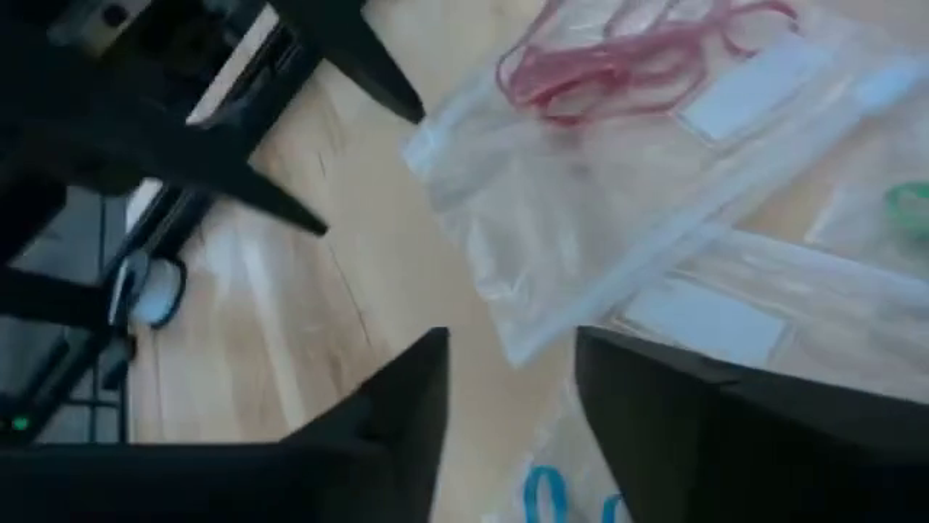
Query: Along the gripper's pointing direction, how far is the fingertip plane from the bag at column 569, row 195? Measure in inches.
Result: 4.4 in
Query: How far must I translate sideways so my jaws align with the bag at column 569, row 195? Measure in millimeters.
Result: 35 mm to the right
